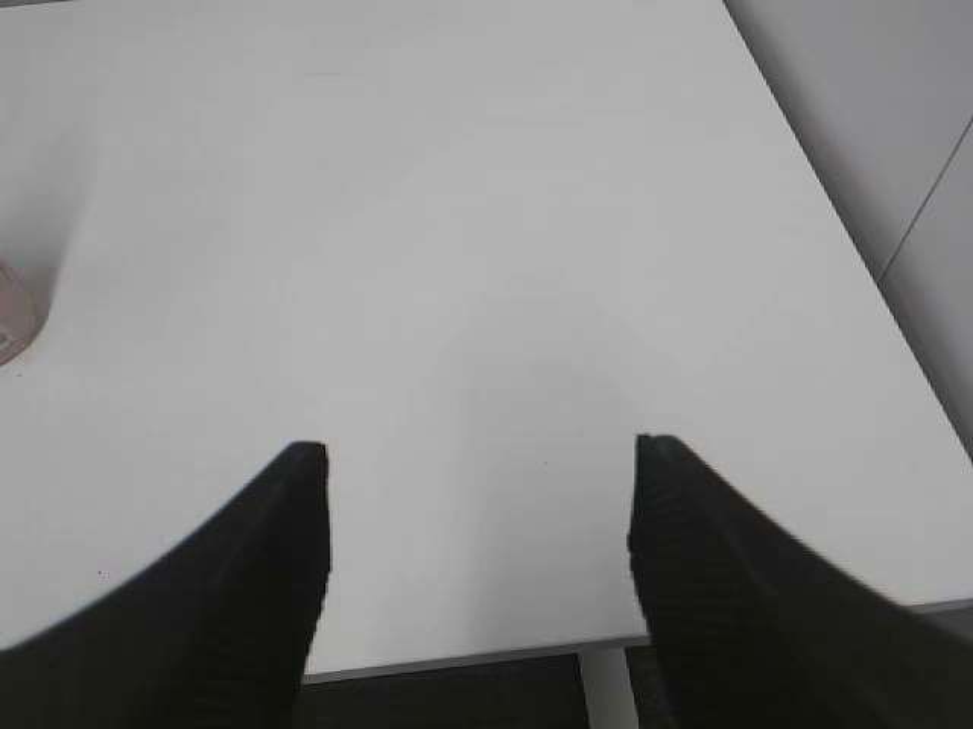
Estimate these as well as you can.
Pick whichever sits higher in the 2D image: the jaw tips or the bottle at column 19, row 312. The bottle at column 19, row 312
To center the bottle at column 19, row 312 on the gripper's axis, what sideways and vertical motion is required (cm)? Left by 24.4 cm, then down by 8.2 cm
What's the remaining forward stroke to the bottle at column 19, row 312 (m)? 0.281 m
